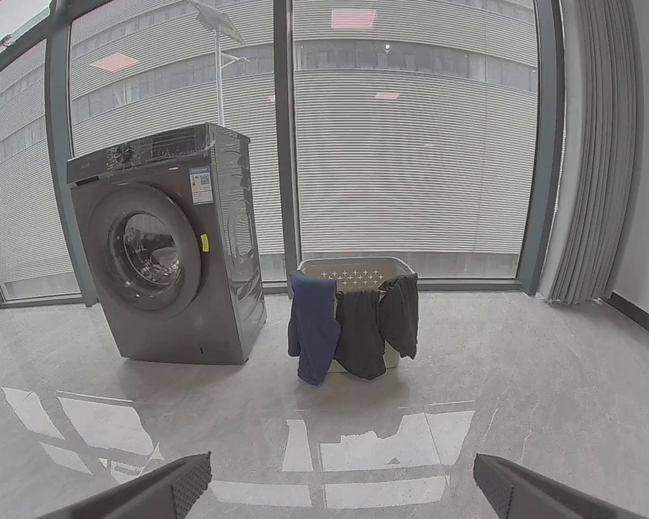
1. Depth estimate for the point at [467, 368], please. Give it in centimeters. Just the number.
92.2
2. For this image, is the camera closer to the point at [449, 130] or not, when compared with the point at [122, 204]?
no
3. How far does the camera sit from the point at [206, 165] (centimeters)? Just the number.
79.4
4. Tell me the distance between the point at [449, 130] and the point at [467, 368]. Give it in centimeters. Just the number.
124.9
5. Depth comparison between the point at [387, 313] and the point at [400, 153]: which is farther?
point at [400, 153]
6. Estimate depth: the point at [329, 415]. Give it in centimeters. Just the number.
75.3
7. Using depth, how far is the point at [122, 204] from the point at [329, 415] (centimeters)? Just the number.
92.9
